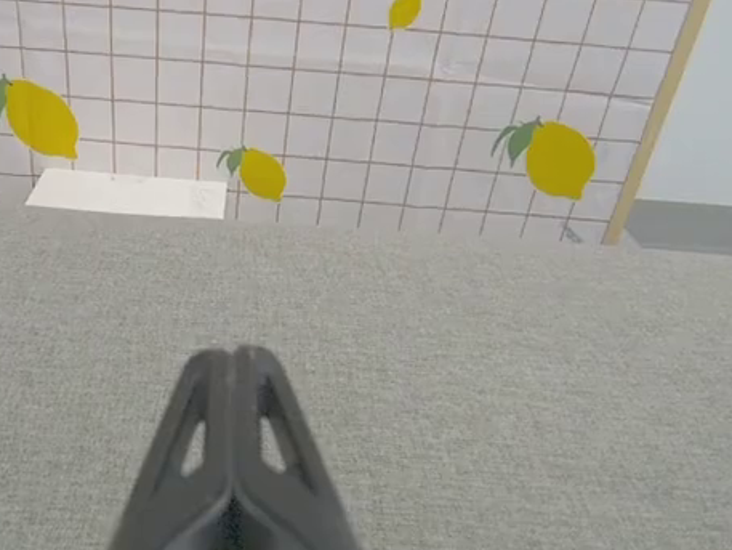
Am I right that the spot at (468,24) is closer to the camera than the spot at (348,342), or not?

no

Am I right that the spot at (18,534) is closer to the camera than the spot at (322,359), or not?

yes

Am I right that the spot at (447,275) is closer to the camera than the spot at (686,10), or not?

yes

